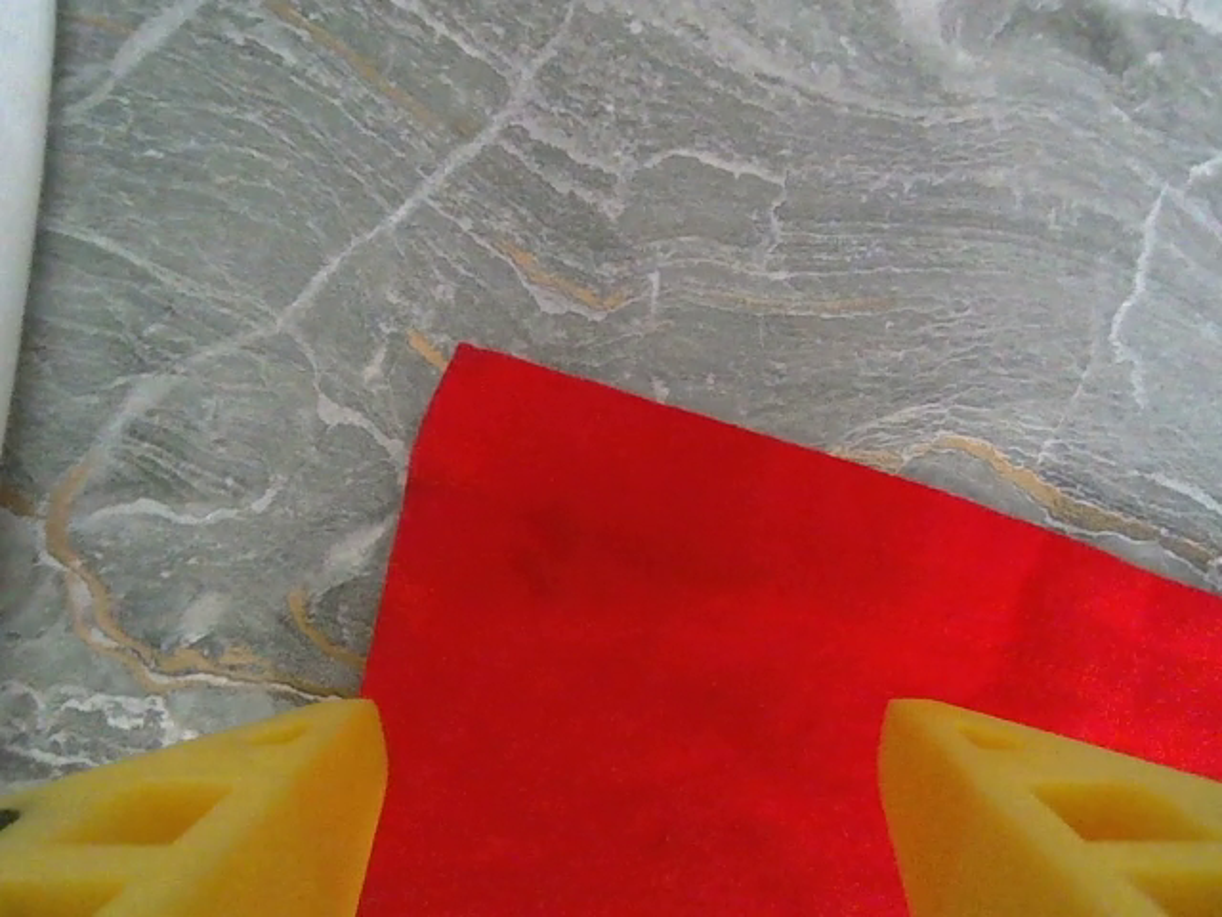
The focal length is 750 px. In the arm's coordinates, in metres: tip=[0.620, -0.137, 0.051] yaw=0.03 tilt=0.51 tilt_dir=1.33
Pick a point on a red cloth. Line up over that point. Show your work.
Red cloth: pixel (659, 612)
Going straight down, the gripper lands at: (611, 700)
Error right in the image: about 0.007 m
Error up in the image: about 0.013 m
Image right, in the arm's axes = (cos(yaw), sin(yaw)) = (cos(0.03), sin(0.03)) = (1.000, 0.030)
Image up, in the arm's axes = (-sin(yaw), cos(yaw)) = (-0.030, 1.000)
Move = error right * image right + error up * image up = 0.007 * (1.000, 0.030) + 0.013 * (-0.030, 1.000) = (0.007, 0.013) m
Target = tip + move = (0.620, -0.137) + (0.007, 0.013) = (0.627, -0.124) m
Distance to move = sqrt(0.007^2 + 0.013^2) = 0.015 m
Lined up already (within 0.02 m)? 0.015 < 0.02, so yes
